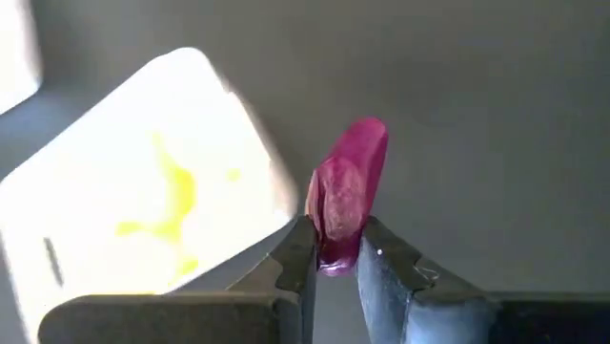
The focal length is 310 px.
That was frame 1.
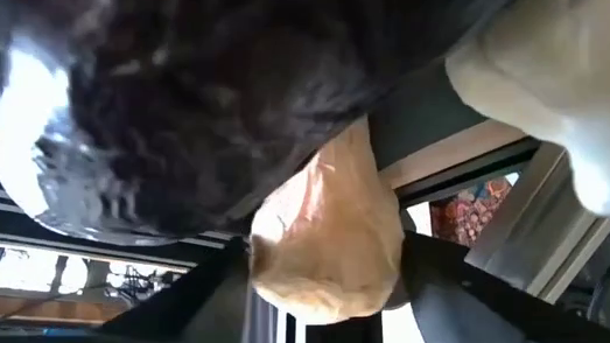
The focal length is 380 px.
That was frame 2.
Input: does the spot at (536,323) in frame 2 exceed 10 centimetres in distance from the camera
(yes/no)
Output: No.
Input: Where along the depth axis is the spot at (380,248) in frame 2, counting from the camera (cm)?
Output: About 9.8 centimetres.
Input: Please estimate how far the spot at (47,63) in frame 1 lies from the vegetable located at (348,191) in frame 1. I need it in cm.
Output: About 41.9 centimetres.
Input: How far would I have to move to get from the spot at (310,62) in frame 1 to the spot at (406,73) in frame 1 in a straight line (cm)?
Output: About 7.8 centimetres.
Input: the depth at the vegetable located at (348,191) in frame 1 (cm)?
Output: About 9.4 centimetres.
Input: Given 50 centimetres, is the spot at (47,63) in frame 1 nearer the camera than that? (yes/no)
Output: Yes.
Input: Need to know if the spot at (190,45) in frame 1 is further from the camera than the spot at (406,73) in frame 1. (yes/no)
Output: Yes.
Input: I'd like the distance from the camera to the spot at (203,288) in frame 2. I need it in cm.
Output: About 7.2 centimetres.
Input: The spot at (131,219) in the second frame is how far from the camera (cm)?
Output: About 6.4 centimetres.
